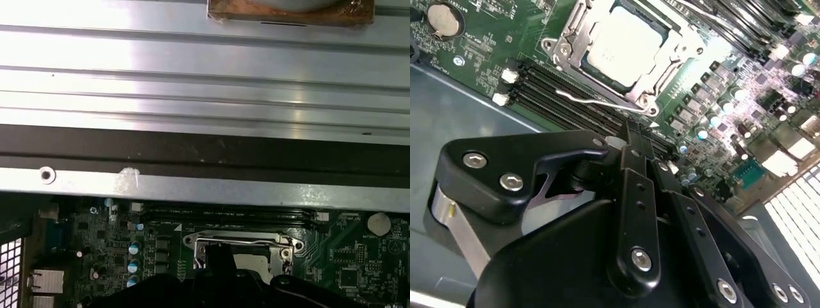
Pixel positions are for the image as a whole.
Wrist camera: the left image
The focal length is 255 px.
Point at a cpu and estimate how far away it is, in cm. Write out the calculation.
Position in the image: (253, 260)
Edge pixels: (235, 254), (269, 271)
Span in the image = √((269 - 235)² + (271 - 254)²) = 38 px
True span ≈ 3.1 cm
Depth = focal length · true span / span in the image = 255 · 3.1 / 38 = 20.8 cm
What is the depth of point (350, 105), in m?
0.254
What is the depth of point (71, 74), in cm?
24.4
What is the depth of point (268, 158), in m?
0.068
